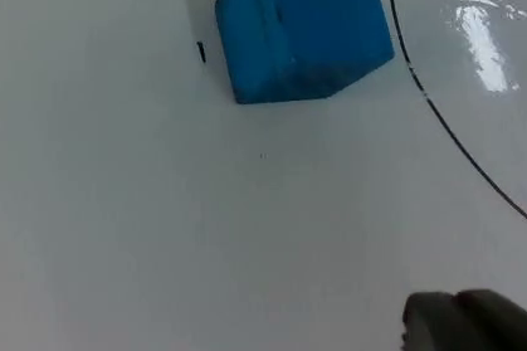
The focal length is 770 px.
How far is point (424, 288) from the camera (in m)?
0.357
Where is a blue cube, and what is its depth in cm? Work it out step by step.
Pixel: (306, 22)
Endpoints: (220, 39), (382, 2)
Apparent size = √((382 - 220)² + (39 - 2)²) = 166 px
Actual size ≈ 7.2 cm
Depth = focal length × actual size / apparent size = 770 × 7.2 / 166 = 33.4 cm
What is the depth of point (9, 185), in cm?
30.1
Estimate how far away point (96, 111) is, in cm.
32.5
